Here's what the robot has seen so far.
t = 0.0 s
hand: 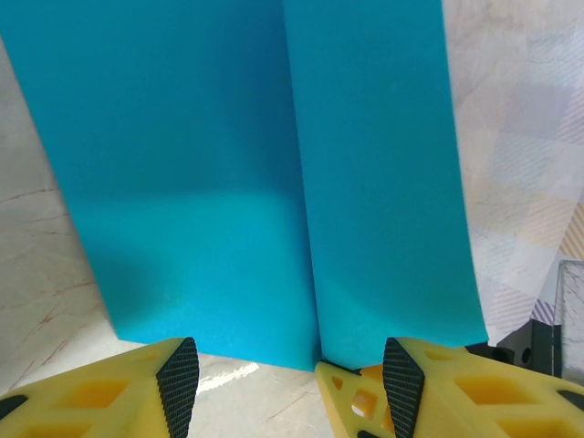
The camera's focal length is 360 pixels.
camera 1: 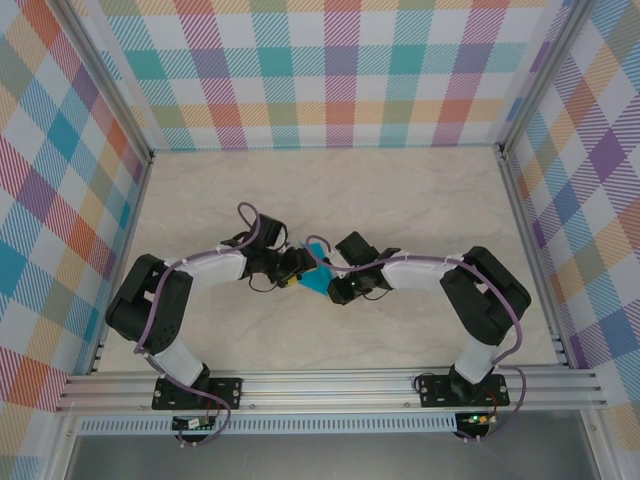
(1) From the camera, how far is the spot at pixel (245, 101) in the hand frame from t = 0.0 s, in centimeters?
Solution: 10.3 centimeters
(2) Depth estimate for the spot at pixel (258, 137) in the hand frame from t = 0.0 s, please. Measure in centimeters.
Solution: 11.0 centimeters
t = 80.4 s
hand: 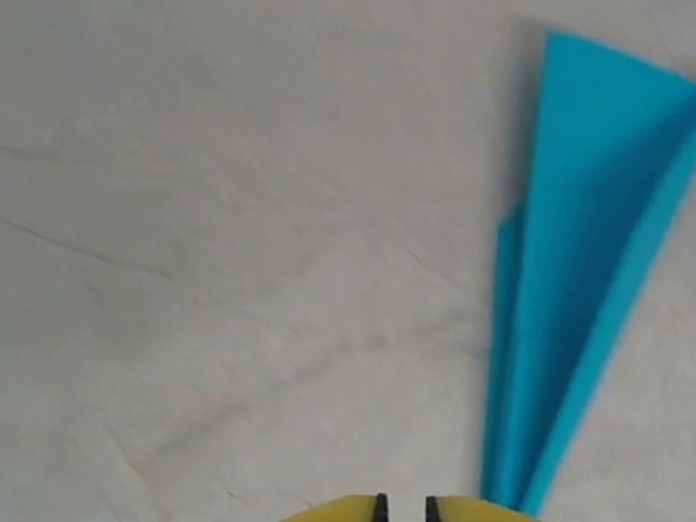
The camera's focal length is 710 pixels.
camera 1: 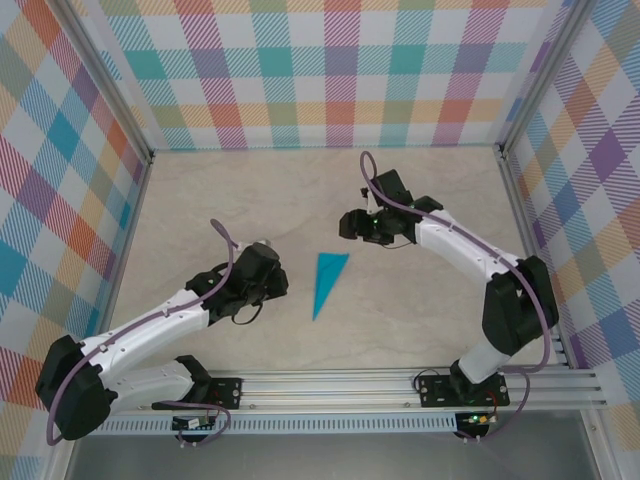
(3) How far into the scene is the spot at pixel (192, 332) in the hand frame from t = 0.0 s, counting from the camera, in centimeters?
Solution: 11.9 centimeters
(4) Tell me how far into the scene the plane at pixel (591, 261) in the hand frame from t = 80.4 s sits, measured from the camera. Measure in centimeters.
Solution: 23.6 centimeters
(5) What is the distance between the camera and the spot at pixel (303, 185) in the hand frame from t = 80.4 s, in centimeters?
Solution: 21.1 centimeters
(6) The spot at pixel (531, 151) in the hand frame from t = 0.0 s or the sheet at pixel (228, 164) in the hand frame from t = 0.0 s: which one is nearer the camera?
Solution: The sheet at pixel (228, 164) in the hand frame from t = 0.0 s
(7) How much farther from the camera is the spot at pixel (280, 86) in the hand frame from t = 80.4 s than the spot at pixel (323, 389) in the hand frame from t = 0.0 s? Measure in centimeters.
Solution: 5.4 centimeters
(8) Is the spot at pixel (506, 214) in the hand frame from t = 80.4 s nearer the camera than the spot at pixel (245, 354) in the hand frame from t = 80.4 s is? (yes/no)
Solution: No
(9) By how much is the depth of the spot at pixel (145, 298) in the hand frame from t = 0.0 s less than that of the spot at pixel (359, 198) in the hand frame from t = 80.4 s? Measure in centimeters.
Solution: 11.3 centimeters
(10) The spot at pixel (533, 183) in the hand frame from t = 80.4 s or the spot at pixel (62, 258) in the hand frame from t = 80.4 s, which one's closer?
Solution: The spot at pixel (62, 258) in the hand frame from t = 80.4 s
